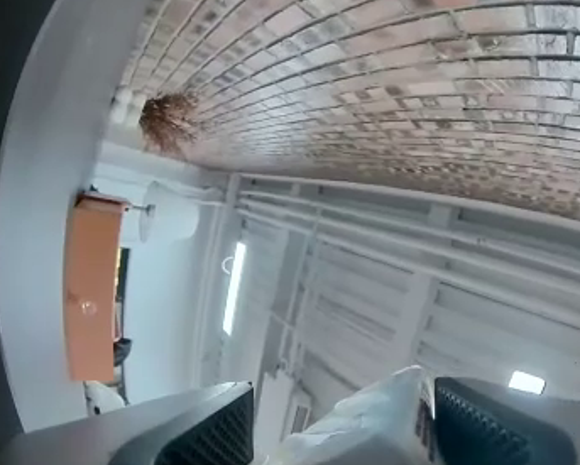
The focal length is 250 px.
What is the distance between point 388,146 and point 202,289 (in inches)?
146.38

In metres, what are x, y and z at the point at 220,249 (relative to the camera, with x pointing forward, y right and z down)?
(3.872, -1.055, 0.251)

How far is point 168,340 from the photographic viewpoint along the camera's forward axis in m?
4.11

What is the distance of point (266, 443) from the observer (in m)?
2.71

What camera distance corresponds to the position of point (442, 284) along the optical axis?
182.0 centimetres

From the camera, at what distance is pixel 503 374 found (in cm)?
132.9

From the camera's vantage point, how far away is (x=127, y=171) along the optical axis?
322.2cm

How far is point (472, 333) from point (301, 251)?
2.01m

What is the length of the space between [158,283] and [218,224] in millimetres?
1398

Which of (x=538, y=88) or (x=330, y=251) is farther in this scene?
(x=330, y=251)

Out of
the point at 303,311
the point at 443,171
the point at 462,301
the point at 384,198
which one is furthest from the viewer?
the point at 303,311

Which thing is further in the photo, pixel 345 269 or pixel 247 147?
pixel 345 269

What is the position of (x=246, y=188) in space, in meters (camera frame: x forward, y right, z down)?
(3.718, -0.643, -0.639)

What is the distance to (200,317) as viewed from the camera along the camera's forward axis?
3.89 meters

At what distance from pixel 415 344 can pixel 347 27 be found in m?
2.11

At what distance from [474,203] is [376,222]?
81.3cm

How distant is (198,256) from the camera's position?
14.044 ft

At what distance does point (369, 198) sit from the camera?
8.175ft

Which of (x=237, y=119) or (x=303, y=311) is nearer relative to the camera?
(x=237, y=119)

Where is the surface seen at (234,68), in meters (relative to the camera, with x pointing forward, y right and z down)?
(0.686, -0.175, -0.478)

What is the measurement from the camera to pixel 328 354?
8.315 ft

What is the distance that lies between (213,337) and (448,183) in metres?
4.01

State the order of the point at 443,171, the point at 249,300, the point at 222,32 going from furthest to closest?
1. the point at 249,300
2. the point at 443,171
3. the point at 222,32
